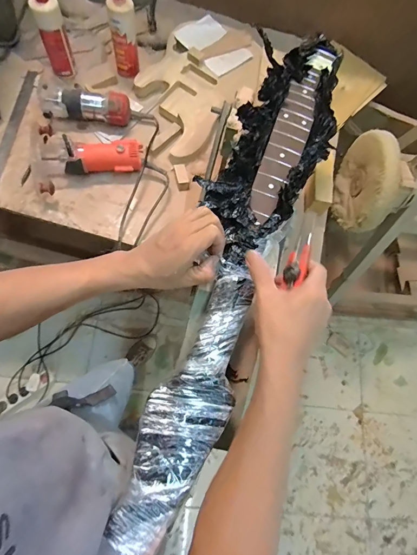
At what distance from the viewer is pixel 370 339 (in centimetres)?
149.8

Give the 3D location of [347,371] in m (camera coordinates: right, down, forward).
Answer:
(0.626, 0.426, 1.446)

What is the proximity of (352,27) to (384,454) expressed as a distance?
162.3cm

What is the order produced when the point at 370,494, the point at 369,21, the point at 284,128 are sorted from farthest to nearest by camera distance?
1. the point at 370,494
2. the point at 369,21
3. the point at 284,128

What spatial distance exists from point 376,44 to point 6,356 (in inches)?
69.90

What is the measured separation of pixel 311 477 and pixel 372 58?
5.230 ft

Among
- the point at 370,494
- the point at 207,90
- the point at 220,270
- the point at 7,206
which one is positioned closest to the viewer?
the point at 220,270

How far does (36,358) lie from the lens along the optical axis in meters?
1.274

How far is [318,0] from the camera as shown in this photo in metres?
1.015

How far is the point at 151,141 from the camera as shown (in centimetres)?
86.2

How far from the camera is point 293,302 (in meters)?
0.354

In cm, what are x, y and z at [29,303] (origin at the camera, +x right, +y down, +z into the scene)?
(-20.6, 3.0, 36.9)

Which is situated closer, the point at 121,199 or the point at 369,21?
the point at 121,199

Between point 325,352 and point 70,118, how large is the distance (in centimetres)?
134.6

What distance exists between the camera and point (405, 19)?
1.008 m

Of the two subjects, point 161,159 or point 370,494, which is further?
point 370,494

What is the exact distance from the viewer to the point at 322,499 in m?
1.290

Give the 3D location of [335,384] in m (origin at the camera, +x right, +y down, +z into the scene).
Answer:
(0.567, 0.480, 1.432)

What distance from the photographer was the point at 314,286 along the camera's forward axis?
358 mm

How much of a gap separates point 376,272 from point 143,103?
132.2 cm

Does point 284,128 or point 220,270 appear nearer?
point 220,270

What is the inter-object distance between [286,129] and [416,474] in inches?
60.80

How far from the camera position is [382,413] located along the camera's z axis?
1.359 m
